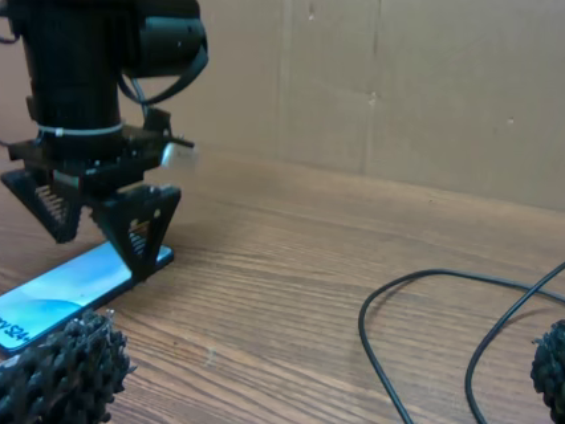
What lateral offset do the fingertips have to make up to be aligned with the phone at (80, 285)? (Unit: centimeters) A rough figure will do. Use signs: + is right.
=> -23
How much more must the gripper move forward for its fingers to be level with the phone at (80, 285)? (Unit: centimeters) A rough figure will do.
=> 23
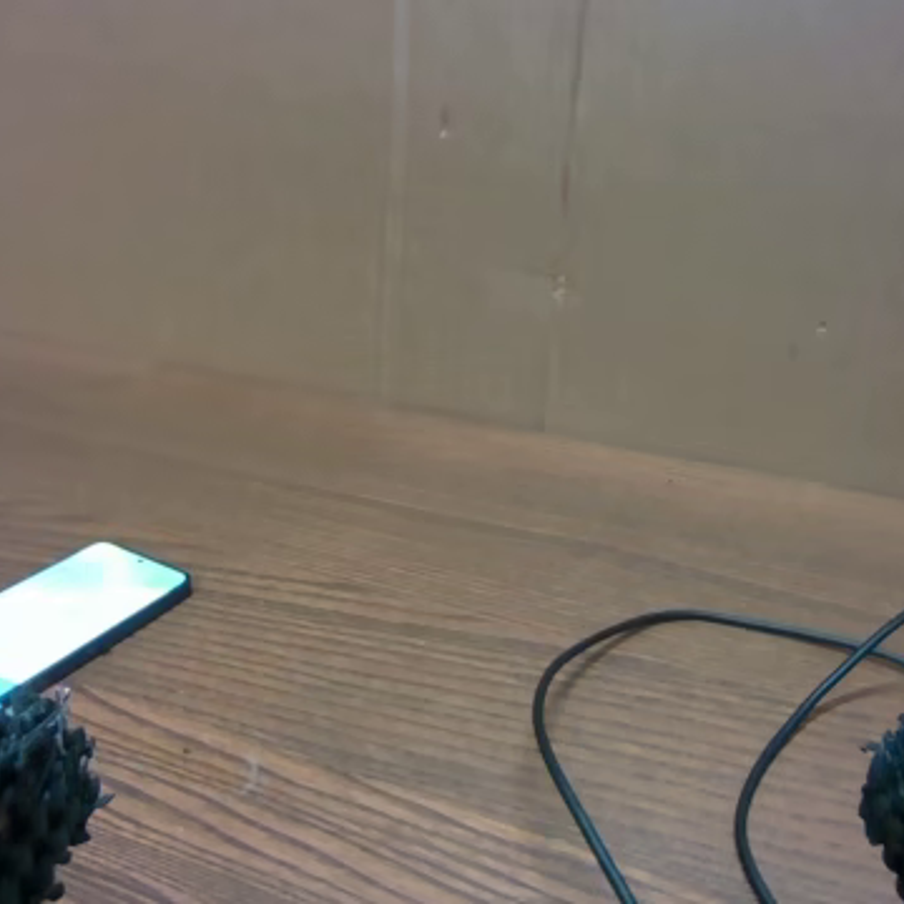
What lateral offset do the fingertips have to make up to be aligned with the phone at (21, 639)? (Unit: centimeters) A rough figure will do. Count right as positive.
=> -23
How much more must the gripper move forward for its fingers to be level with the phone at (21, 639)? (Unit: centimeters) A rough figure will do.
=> 24
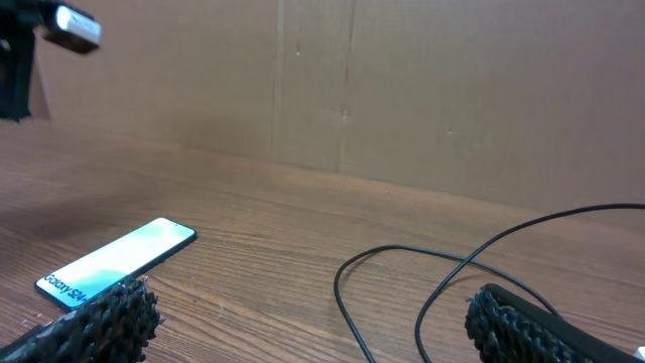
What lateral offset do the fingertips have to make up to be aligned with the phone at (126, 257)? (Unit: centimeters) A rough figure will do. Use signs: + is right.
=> -23
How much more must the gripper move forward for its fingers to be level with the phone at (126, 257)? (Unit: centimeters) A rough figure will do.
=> 24
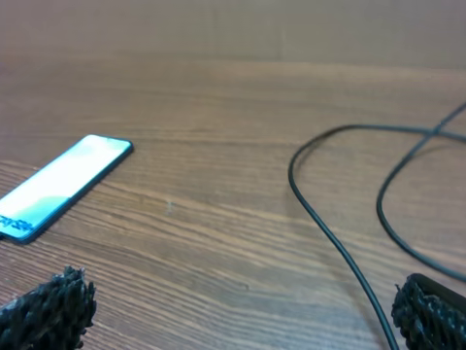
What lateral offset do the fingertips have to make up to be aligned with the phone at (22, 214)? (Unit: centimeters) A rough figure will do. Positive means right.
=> -22
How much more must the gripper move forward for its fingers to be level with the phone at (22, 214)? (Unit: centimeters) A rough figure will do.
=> 19
